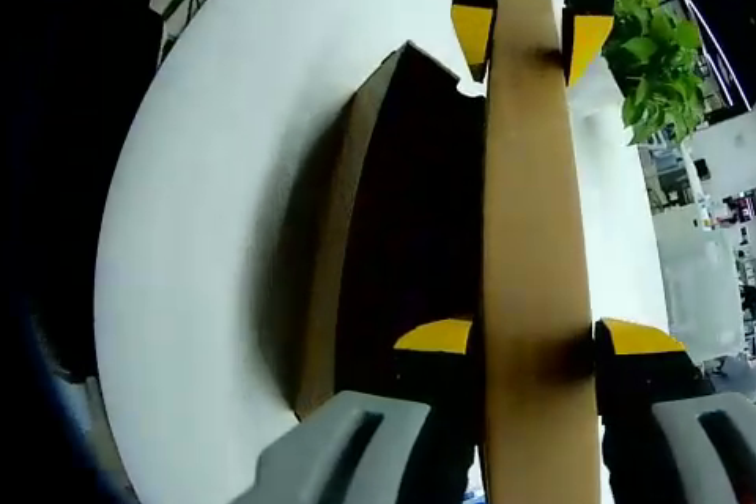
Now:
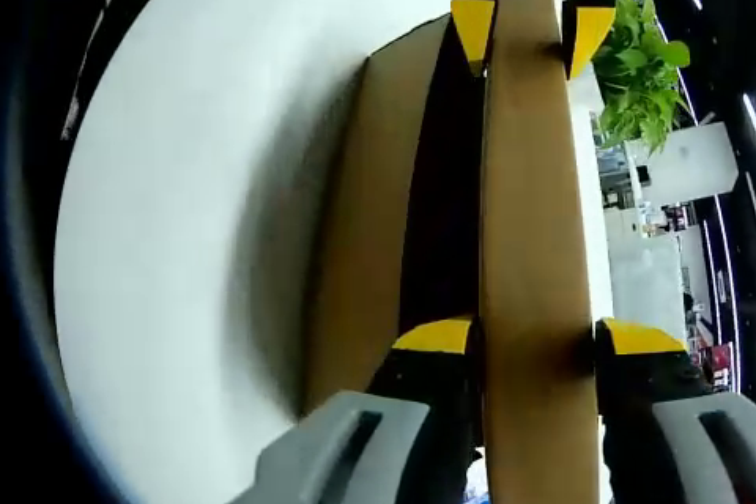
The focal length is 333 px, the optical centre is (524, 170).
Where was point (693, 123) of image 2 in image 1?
[746, 109]
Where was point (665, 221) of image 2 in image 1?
[729, 213]
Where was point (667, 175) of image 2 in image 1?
[725, 166]
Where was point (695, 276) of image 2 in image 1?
out of view
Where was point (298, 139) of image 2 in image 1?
[299, 156]
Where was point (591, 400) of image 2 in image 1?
on the gripper
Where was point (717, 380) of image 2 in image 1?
out of view
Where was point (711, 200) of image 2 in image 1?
out of view
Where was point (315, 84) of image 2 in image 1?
[313, 110]
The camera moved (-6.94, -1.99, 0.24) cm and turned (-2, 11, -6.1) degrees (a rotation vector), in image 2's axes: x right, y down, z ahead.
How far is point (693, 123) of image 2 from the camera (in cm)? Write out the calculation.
In image 1: (746, 109)
Lens distortion: too large to triangulate
Depth ≈ 504.9 cm
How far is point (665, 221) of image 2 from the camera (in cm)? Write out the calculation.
In image 1: (729, 213)
Lens distortion: too large to triangulate
Depth ≈ 507.9 cm
